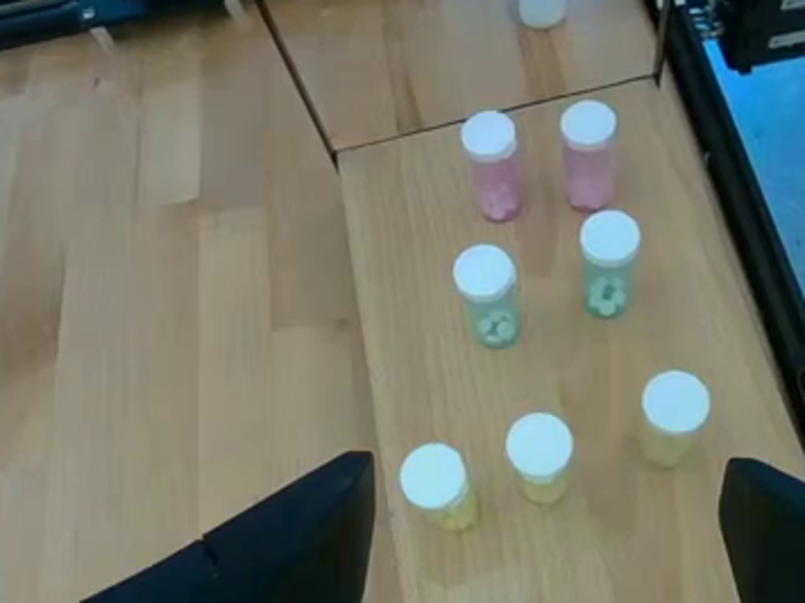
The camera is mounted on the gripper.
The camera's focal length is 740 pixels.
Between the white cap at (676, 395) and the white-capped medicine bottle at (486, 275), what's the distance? 3.9 inches
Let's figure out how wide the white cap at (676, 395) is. 1.0 inches
